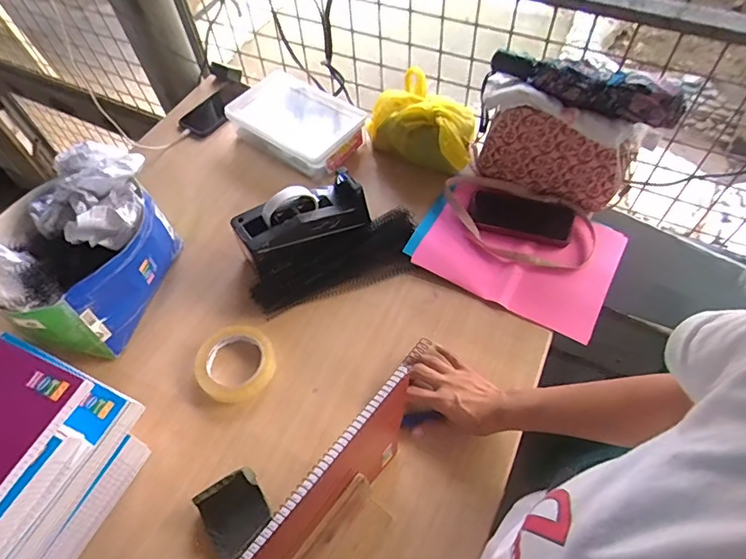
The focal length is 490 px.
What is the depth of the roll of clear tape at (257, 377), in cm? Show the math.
Edges: (193, 364), (276, 364)
Physical span ~ 11.3 cm
Span in pixels = 276 - 193 = 83 px
Depth = focal length * physical span / span in pixels = 490 * 11.3 / 83 = 66.7 cm
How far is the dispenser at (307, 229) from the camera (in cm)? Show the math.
Edges: (244, 250), (364, 194)
Physical span ~ 20.2 cm
Span in pixels = sqrt((364 - 244)**2 + (250 - 194)**2) = 132 px
Depth = focal length * physical span / span in pixels = 490 * 20.2 / 132 = 75.0 cm
